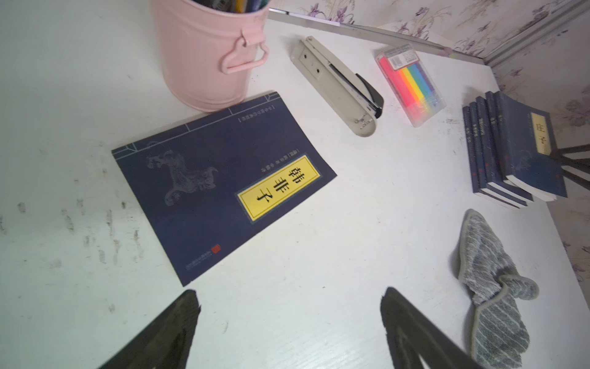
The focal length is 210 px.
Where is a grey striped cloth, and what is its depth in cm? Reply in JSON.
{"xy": [492, 281], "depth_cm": 30.5}
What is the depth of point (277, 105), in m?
0.261
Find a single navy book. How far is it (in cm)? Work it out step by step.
Location: (217, 179)
Edges: (147, 218), (304, 134)
Apparent size = √((304 - 147)² + (218 - 134)²) = 178 px
Actual size ≈ 18.3 cm
Distance = focal length × actual size / apparent size = 210 × 18.3 / 178 = 21.6 cm
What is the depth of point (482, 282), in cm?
30.2
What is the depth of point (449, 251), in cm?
33.1
